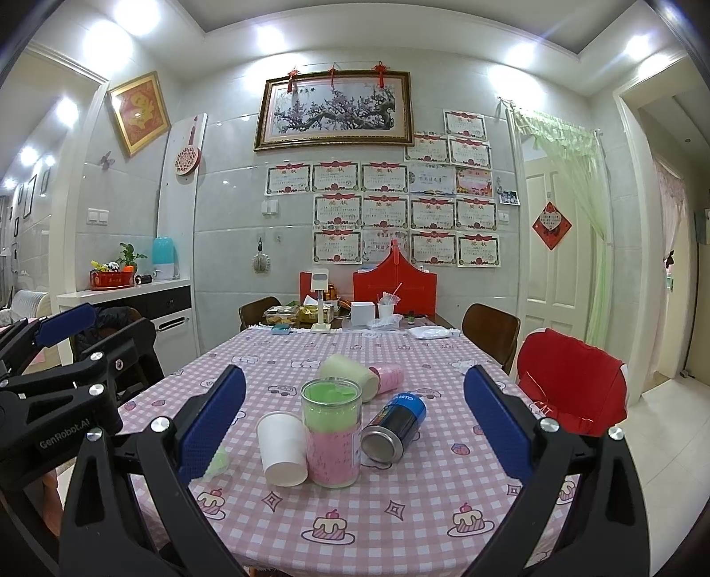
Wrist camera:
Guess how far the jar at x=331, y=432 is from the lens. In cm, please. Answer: About 26.3 centimeters.
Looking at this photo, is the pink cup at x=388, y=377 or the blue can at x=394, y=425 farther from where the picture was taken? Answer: The pink cup.
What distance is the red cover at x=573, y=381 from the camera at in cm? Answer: 50.7 centimeters from the camera.
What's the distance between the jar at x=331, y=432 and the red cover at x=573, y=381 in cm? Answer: ~64.3 centimeters
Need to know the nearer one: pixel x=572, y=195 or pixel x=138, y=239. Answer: Pixel x=138, y=239 sits closer.
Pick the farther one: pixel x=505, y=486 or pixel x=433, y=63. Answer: Pixel x=433, y=63, it's more distant.
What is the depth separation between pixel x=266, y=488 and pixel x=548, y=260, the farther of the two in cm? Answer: Estimated 171.1 centimeters.
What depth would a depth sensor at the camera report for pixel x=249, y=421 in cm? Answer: Maybe 41.5 centimeters.
